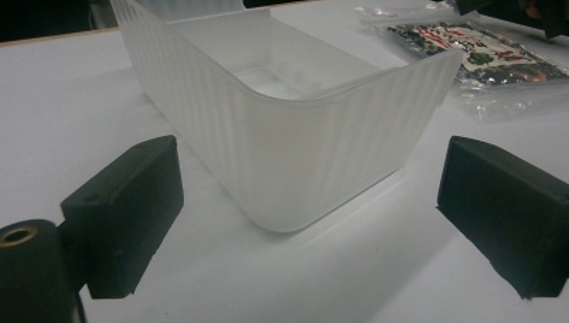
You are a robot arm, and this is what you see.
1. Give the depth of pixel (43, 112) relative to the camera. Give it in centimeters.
25.7 centimeters
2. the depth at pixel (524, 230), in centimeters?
6.7 centimeters
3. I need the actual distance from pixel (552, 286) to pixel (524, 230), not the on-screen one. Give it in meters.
0.013 meters
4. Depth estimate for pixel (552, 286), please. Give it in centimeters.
6.5 centimeters
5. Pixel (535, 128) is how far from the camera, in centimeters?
27.6 centimeters
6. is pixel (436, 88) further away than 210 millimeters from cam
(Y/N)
N
